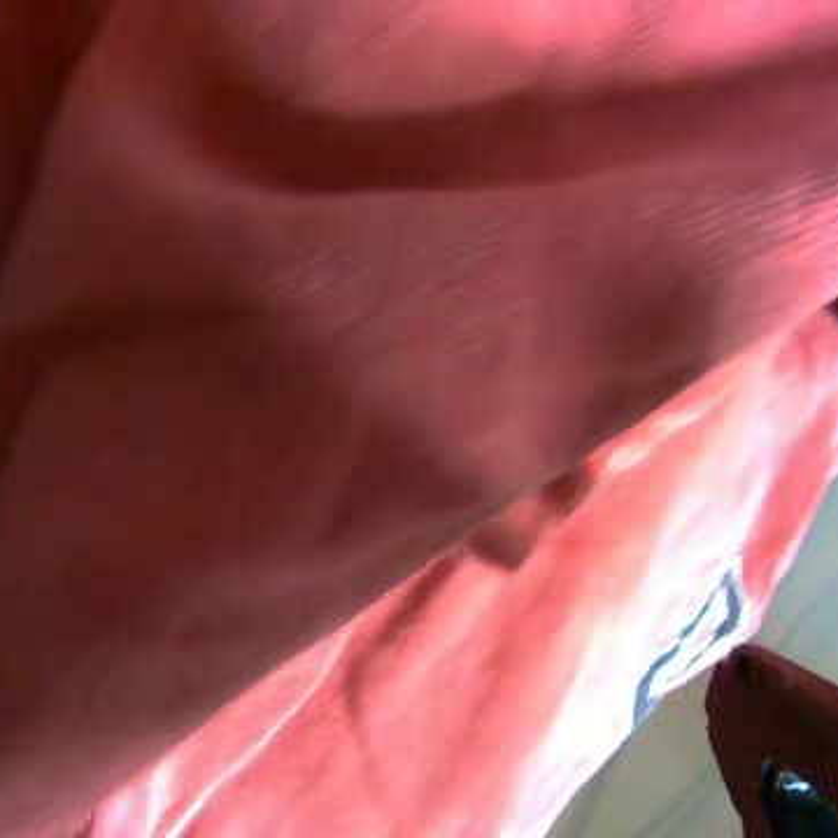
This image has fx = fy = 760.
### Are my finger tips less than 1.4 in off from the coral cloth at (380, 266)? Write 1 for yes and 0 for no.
0

